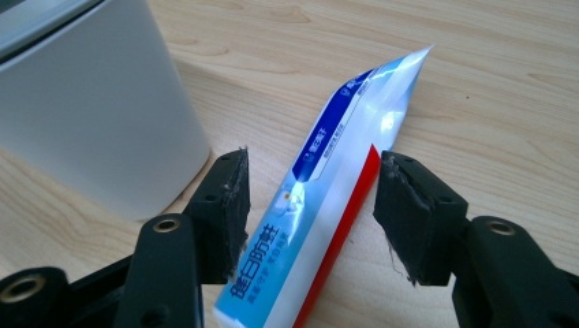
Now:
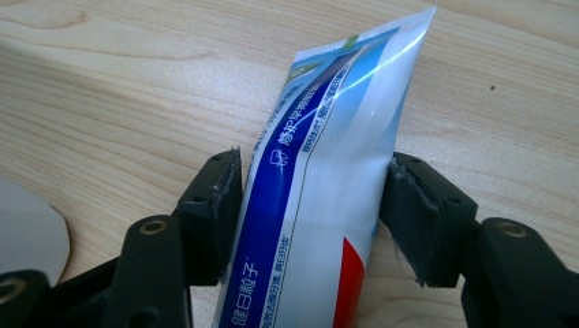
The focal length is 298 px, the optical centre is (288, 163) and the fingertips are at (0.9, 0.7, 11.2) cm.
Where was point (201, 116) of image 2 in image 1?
[291, 100]
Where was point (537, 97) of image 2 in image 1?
[495, 104]
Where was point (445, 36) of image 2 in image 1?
[437, 71]
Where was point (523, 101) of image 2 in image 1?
[487, 105]
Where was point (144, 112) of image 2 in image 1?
[257, 96]
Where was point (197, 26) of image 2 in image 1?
[291, 59]
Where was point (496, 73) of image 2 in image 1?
[469, 90]
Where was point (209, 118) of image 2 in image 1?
[296, 101]
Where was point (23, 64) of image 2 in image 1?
[191, 71]
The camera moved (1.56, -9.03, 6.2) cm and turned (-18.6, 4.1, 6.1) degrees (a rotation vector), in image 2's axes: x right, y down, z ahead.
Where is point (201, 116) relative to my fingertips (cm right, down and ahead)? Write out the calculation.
In image 1: (291, 100)
Lens distortion: small
Corrected for the turn = (291, 100) rotated by (18.6, -4.1, -6.1) degrees = (255, -12)
Parallax in y = -12 - 116 = -128 px
Pixels from centre = -12 - 163 = -175 px
Depth = (focal length * move down - pixels from centre * move ahead) / parallax = (298 * (-9.03) - (-175) * 6.2) / (-128) = (-2690.94 - (-1085)) / (-128) = -1605.94 / (-128) = 12.5 cm
Right of the camera = (x - centre x) * depth / focal length = (201 - 288) * 12.5 / 298 = -3.6 cm
Down from the camera = (y - centre y) * depth / focal length = (116 - 163) * 12.5 / 298 = -2.0 cm
Offset = (right, down, depth) - fingertips = (-3.6, -2.0, 12.5) - (0.9, 0.7, 11.2) = (-4.5, -2.7, 1.3) cm
Between the fingers? no
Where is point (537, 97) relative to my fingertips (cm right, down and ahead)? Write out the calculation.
In image 1: (495, 104)
Lens distortion: small
Corrected for the turn = (495, 104) rotated by (18.6, -4.1, -6.1) degrees = (477, -26)
Parallax in y = -26 - 97 = -123 px
Pixels from centre = -26 - 163 = -189 px
Depth = (focal length * move down - pixels from centre * move ahead) / parallax = (298 * (-9.03) - (-189) * 6.2) / (-123) = (-2690.94 - (-1171.8)) / (-123) = -1519.14 / (-123) = 12.4 cm
Right of the camera = (x - centre x) * depth / focal length = (537 - 288) * 12.4 / 298 = 10.4 cm
Down from the camera = (y - centre y) * depth / focal length = (97 - 163) * 12.4 / 298 = -2.7 cm
Offset = (right, down, depth) - fingertips = (10.4, -2.7, 12.4) - (0.9, 0.7, 11.2) = (9.5, -3.4, 1.2) cm
Between the fingers? no
